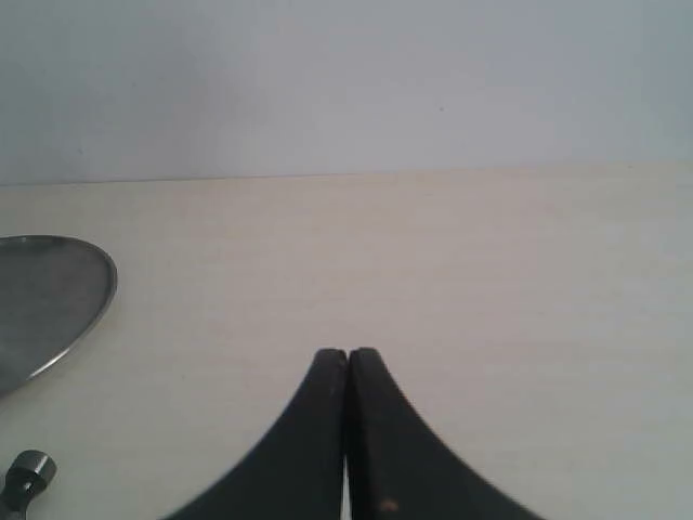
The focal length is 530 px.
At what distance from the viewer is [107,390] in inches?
14.84

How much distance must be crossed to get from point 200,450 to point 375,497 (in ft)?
0.973

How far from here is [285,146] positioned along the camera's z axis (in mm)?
663

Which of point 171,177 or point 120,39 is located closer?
point 120,39

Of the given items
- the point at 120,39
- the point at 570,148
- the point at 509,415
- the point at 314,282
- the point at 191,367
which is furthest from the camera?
the point at 570,148

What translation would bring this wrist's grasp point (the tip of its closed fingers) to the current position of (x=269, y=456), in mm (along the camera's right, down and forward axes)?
(-10, -2, -45)

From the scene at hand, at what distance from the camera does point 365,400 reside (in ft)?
0.304

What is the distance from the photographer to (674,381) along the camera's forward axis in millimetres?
360

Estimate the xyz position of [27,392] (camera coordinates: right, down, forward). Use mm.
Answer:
(-222, 107, 378)

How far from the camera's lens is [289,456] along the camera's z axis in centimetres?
7.5

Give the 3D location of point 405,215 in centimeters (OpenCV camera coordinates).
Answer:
(6.6, -2.7, 58.2)

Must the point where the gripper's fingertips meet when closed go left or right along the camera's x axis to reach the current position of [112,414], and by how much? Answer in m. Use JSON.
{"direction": "left", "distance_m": 0.154}

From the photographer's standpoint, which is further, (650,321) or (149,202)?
(149,202)

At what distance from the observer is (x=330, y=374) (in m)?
0.102

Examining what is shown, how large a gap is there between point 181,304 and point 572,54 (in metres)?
0.485

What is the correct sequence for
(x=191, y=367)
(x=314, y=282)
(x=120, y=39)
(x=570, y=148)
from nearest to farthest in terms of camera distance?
(x=191, y=367)
(x=314, y=282)
(x=120, y=39)
(x=570, y=148)

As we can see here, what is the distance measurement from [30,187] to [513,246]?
59.2cm

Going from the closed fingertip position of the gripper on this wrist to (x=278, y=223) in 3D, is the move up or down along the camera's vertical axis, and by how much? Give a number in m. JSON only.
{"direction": "up", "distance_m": 0.049}

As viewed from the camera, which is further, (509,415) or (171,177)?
(171,177)

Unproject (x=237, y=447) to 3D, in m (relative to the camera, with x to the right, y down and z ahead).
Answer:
(-0.066, 0.128, 0.330)

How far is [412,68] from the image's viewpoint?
602 millimetres

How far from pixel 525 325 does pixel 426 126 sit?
1.011ft

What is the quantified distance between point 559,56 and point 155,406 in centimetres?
53.1

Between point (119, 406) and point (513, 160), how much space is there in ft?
1.707

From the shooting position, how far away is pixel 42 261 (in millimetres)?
521

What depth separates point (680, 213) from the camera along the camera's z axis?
1.824 ft

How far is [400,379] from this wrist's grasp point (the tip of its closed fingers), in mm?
263
